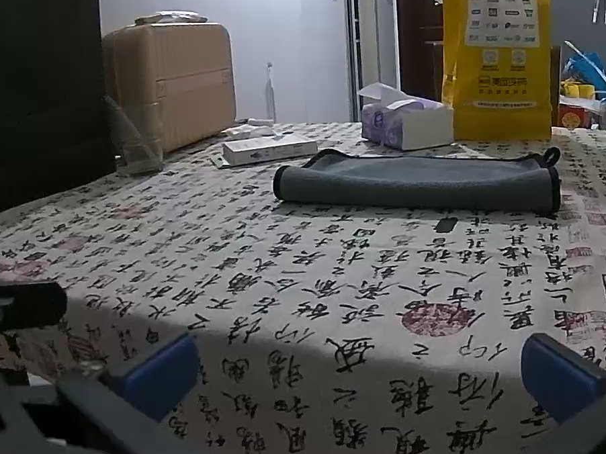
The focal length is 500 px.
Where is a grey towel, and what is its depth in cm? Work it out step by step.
Location: (335, 178)
Endpoints: (274, 181), (559, 181)
Size in pixels = 559 - 274 = 285 px
Actual size ≈ 29.1 cm
Depth = focal length * actual size / size in pixels = 500 * 29.1 / 285 = 51.1 cm
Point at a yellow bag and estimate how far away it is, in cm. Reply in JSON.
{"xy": [503, 42], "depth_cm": 73.7}
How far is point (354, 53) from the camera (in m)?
4.09
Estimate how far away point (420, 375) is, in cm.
25.4
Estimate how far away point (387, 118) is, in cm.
77.2
